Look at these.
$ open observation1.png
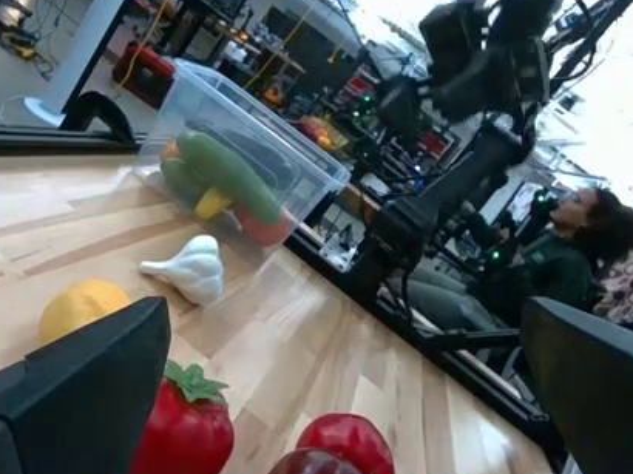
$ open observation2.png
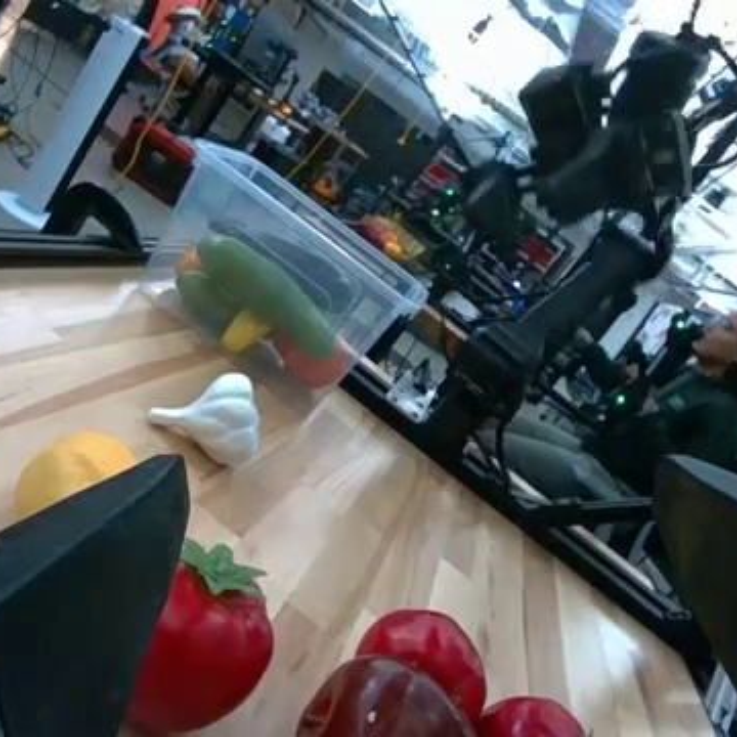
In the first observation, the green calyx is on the left.
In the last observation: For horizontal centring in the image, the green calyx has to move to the right.
